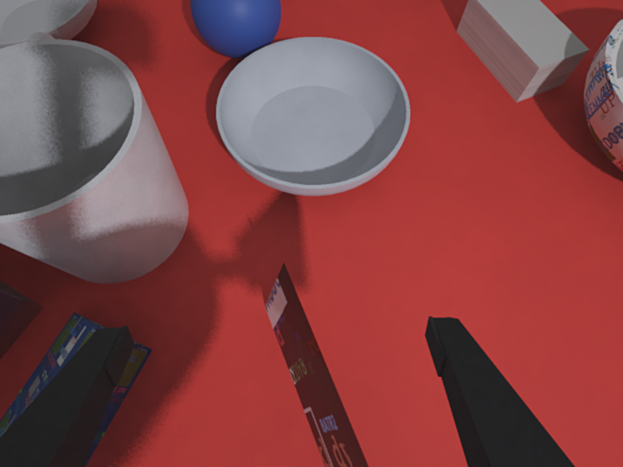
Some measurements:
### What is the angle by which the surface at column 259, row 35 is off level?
around 89 degrees

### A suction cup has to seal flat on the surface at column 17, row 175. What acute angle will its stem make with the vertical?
around 86 degrees

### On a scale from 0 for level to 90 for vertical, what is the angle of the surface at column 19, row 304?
around 90 degrees

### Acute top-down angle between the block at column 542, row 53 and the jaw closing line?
around 67 degrees

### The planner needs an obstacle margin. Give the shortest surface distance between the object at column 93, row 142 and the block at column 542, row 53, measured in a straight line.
around 24 cm

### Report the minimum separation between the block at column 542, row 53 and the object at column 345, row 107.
around 9 cm

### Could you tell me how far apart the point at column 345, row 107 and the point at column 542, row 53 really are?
around 14 cm

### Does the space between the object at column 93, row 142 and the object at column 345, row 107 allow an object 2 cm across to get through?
yes

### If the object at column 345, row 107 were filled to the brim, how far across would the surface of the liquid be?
around 12 cm

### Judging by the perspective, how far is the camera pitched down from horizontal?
around 66 degrees

